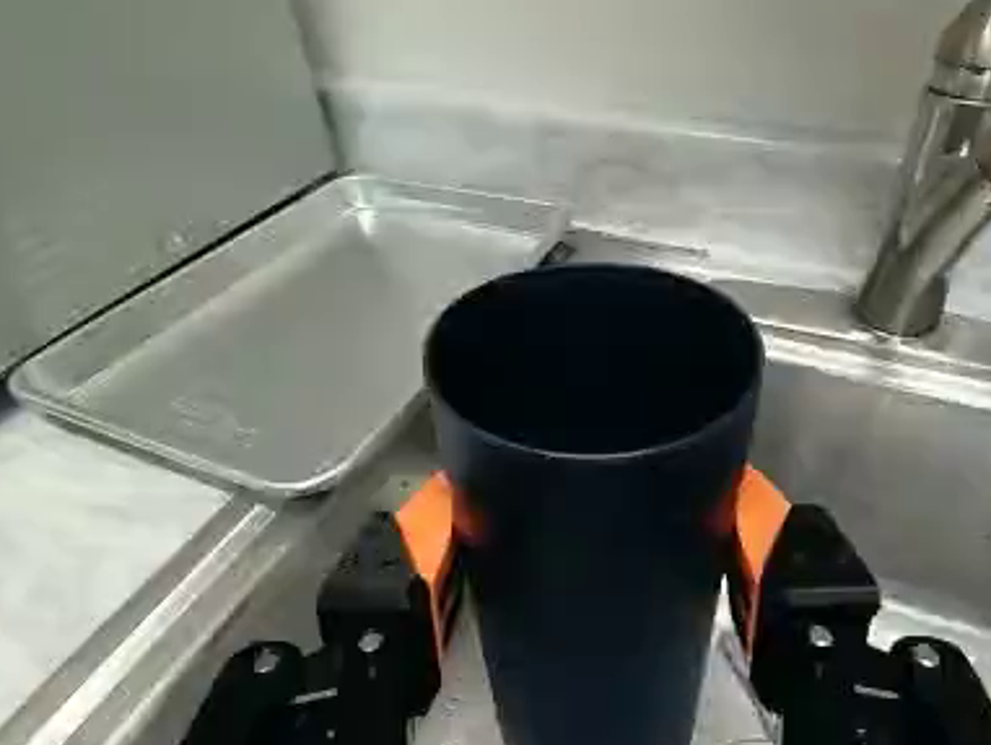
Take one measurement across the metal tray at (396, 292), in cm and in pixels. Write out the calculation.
Real size: about 33.7 cm
Edge pixels: (134, 448), (549, 203)
Apparent size = sqrt((549 - 134)^2 + (448 - 203)^2) = 482 px
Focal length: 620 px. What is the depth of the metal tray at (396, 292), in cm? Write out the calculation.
Depth = focal length * real size / apparent size = 620 * 33.7 / 482 = 43.3 cm
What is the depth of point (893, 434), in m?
0.401
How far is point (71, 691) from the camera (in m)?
0.241
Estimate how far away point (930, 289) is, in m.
0.367
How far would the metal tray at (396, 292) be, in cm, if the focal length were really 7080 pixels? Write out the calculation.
Depth = focal length * real size / apparent size = 7080 * 33.7 / 482 = 495.0 cm
